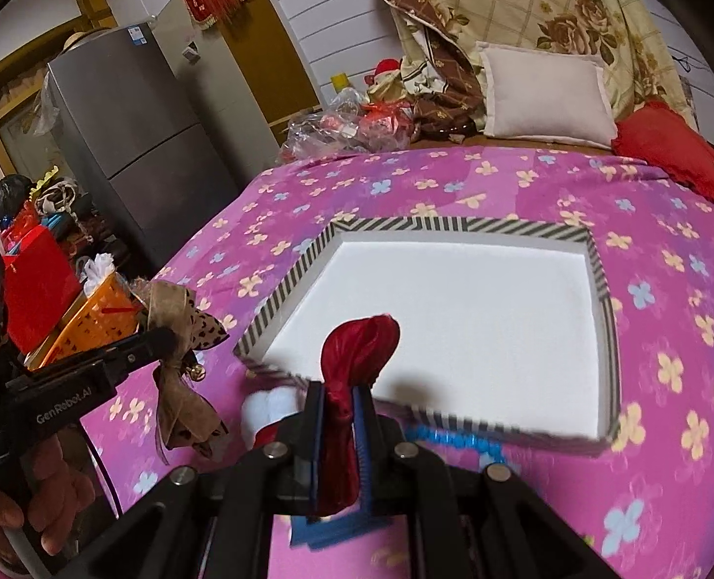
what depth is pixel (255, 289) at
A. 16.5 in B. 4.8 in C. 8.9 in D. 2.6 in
A
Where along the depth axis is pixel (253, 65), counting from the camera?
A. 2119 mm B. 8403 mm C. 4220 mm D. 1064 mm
D
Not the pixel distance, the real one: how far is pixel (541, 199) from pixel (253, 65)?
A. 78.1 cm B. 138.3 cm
B
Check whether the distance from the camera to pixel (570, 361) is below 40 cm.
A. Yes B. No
A
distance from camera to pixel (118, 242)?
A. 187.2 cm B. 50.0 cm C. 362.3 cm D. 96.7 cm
D
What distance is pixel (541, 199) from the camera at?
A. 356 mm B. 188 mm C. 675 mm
A
